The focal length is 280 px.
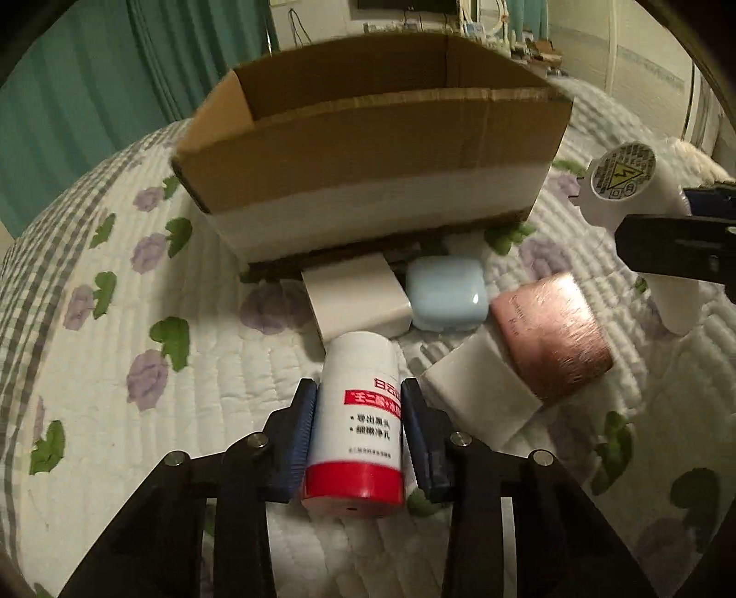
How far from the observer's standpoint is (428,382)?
0.130 metres

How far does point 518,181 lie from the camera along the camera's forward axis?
14.1cm

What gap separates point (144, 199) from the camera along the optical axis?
233mm

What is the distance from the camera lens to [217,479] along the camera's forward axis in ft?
0.208

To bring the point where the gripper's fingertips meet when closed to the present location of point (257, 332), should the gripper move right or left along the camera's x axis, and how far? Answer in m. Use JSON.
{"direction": "left", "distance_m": 0.059}

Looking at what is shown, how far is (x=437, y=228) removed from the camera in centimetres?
17.3

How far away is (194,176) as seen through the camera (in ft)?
0.347

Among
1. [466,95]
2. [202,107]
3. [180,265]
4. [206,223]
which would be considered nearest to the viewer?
[466,95]

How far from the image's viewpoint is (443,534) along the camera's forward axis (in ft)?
0.320

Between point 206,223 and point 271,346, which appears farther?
point 206,223

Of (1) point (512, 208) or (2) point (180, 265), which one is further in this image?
(2) point (180, 265)

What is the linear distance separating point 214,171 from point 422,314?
13.0 centimetres

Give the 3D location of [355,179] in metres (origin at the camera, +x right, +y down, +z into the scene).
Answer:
(-0.001, -0.066, 0.126)

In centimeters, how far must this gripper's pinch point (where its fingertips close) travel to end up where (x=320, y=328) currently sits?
3.6

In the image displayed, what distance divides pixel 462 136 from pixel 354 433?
0.136m

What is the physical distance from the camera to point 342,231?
0.520 ft

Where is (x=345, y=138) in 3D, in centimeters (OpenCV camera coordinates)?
(-0.5, -7.6, 10.5)

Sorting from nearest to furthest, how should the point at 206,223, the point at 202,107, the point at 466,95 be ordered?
the point at 466,95 < the point at 202,107 < the point at 206,223

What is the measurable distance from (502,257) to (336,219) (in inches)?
4.45

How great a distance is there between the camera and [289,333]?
0.531 ft

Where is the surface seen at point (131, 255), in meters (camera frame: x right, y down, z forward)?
(-0.205, -0.054, 0.194)

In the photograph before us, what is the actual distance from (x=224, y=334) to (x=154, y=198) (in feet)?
0.700

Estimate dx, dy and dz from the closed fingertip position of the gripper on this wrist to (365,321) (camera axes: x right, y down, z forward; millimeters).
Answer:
(5, -31, 17)

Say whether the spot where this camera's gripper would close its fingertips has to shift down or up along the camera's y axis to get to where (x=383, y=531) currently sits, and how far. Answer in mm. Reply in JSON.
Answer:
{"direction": "down", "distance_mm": 64}

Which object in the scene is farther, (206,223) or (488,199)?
(206,223)

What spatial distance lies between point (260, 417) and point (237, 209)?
0.352ft

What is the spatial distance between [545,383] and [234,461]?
0.148 meters
